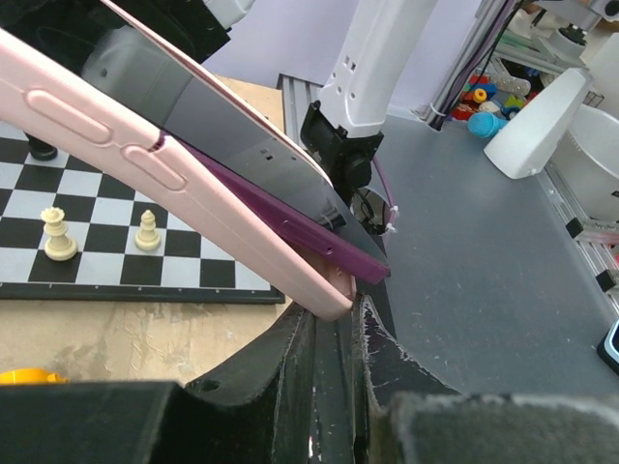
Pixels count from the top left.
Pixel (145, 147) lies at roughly 9.2 cm from the camera.
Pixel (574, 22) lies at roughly 65.6 cm from the camera.
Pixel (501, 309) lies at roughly 53.6 cm from the camera.
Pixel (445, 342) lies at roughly 47.8 cm from the camera.
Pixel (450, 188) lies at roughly 67.9 cm from the camera.
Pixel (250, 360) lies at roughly 8.9 cm from the camera.
